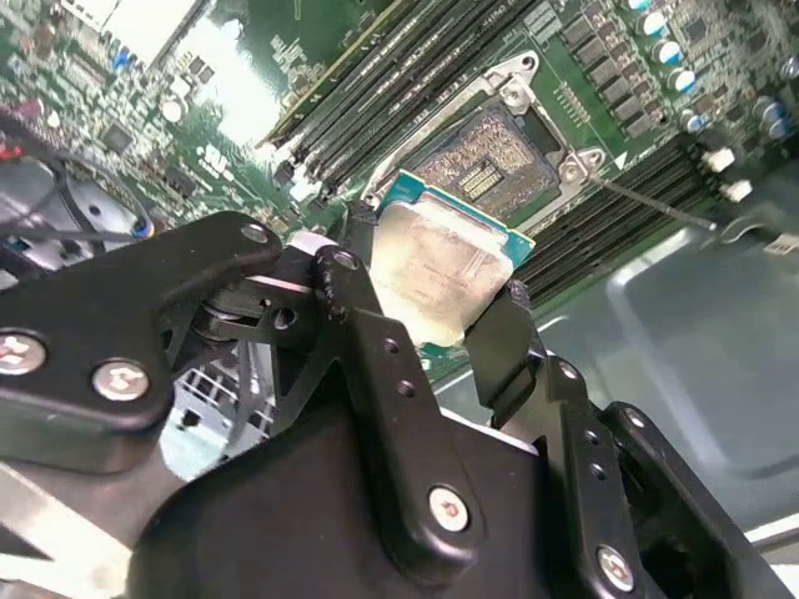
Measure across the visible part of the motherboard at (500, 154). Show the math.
True size ≈ 33.9 cm
Edges: (74, 154), (787, 154)
Apparent size = 787 - 74 = 713 px
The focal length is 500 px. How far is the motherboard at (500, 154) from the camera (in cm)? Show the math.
Distance = focal length · true size / apparent size = 500 · 33.9 / 713 = 23.8 cm
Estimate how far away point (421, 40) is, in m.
0.20
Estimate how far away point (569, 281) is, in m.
0.27
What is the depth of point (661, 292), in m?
0.24
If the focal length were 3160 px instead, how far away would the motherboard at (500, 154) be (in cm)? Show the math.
Distance = focal length · true size / apparent size = 3160 · 33.9 / 713 = 150.2 cm
